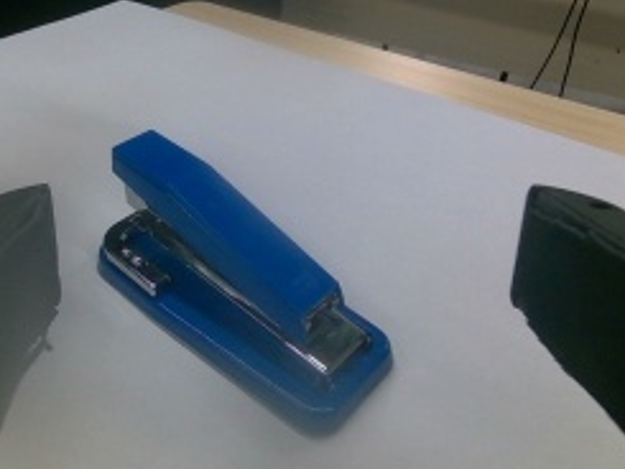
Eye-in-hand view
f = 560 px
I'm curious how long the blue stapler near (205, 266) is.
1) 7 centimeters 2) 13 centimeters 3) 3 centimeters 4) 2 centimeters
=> 2
